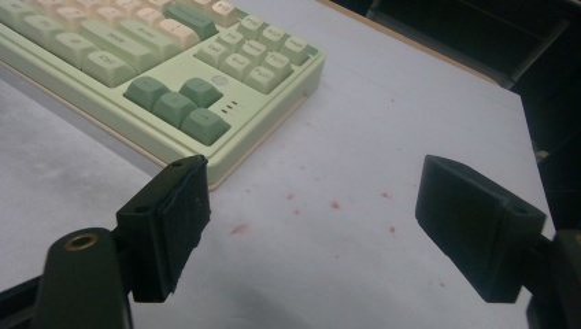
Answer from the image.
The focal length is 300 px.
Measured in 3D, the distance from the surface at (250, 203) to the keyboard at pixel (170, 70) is 96mm.
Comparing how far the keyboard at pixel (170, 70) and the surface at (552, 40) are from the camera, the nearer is the keyboard at pixel (170, 70).
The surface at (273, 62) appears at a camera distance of 199mm.
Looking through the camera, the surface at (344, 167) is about 201mm away.
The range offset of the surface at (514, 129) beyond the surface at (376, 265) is 167mm.
